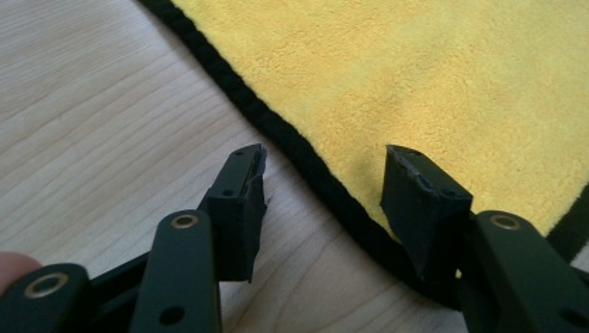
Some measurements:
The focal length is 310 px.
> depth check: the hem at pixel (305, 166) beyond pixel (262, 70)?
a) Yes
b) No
b
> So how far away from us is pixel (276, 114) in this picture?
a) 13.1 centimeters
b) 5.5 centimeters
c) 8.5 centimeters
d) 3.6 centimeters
a
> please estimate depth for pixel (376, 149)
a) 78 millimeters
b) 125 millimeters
b
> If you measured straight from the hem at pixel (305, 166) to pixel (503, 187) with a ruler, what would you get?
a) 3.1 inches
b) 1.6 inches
a
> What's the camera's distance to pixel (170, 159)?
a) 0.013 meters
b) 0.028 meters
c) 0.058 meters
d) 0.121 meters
d
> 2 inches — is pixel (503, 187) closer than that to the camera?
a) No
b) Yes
a
